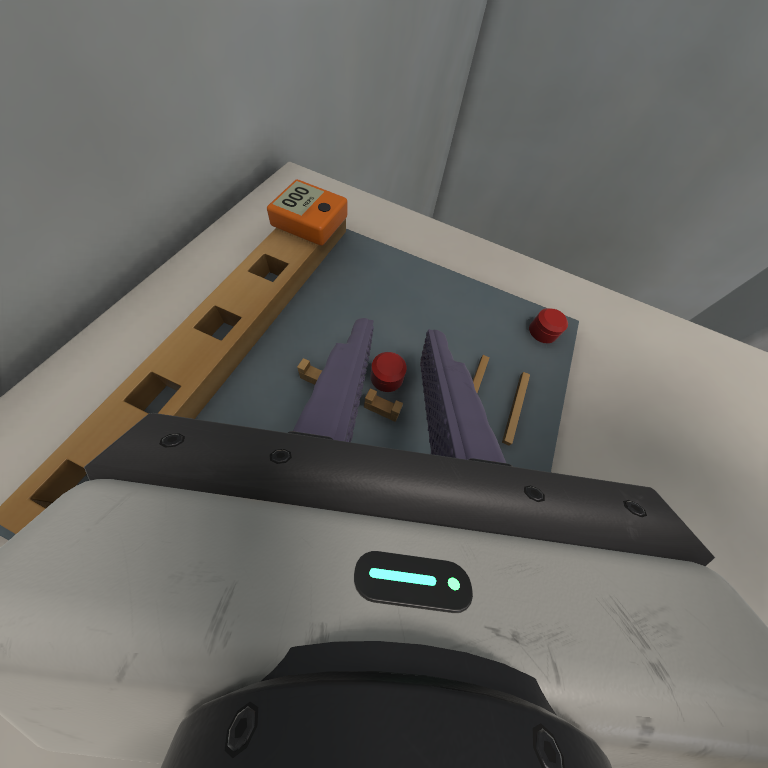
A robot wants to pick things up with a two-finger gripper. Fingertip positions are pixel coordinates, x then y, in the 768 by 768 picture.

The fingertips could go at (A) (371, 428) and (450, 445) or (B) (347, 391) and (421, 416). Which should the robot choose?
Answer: B

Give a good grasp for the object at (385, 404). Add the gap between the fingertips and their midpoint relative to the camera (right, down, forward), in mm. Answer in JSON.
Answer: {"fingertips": [[348, 394], [417, 423]], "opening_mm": 51, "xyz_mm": [-1, 17, 219]}

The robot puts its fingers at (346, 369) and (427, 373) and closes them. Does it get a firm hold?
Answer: Yes

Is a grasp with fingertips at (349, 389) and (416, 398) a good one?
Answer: No

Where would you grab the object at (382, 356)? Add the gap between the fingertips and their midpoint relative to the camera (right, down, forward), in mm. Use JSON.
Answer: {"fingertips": [[355, 369], [418, 383]], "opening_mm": 46, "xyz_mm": [2, -5, 230]}

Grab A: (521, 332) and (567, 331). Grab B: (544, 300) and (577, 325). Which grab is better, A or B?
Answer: A

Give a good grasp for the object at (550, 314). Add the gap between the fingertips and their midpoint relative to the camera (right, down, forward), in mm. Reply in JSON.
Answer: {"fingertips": [[521, 314], [567, 346]], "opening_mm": 44, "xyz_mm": [132, -44, 265]}

